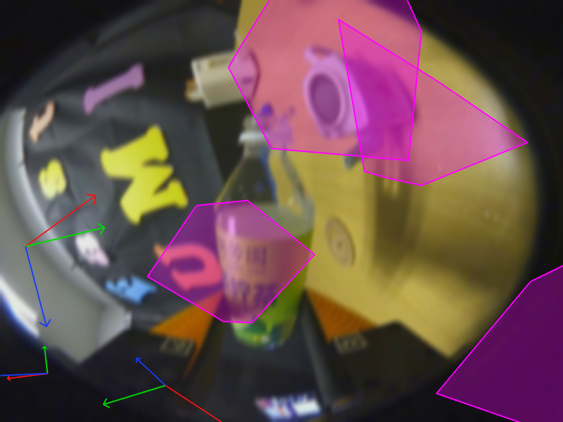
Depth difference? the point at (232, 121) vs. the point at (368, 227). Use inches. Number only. 13.2
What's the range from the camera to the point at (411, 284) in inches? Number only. 5.9
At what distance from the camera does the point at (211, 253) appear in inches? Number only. 27.6
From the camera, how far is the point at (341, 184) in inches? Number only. 9.9
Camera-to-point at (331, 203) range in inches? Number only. 11.7
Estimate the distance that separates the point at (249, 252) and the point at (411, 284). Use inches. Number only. 7.1
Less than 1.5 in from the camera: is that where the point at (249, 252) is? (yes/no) No.
